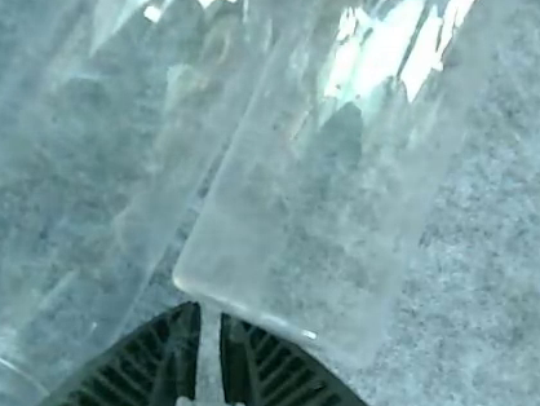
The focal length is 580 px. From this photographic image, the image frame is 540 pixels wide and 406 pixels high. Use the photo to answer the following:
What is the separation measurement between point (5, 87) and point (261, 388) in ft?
0.275

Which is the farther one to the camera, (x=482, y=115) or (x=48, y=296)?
(x=482, y=115)

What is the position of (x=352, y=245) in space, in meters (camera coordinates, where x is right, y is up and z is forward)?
(0.019, -0.010, 0.138)

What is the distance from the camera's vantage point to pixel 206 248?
0.428ft

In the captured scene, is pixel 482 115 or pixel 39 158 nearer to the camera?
pixel 39 158

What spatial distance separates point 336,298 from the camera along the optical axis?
0.136 metres

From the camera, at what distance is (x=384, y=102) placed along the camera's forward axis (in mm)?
142

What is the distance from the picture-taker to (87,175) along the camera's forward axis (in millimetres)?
127

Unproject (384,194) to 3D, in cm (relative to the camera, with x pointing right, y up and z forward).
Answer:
(2.7, 0.2, 14.1)

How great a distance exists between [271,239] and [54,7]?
7.1 cm

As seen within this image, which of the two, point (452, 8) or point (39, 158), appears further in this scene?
point (452, 8)

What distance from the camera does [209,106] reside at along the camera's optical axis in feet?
0.438

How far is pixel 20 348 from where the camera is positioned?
0.396 feet

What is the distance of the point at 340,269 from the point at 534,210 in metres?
0.053

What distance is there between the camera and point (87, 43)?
12.9 cm

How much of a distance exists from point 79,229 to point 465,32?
0.105m

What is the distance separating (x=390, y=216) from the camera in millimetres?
141

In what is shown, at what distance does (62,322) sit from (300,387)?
0.182 feet

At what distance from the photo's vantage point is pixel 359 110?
0.141 metres

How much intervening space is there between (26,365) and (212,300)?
0.135 feet

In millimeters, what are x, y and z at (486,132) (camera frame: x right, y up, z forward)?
(54, 18, 148)
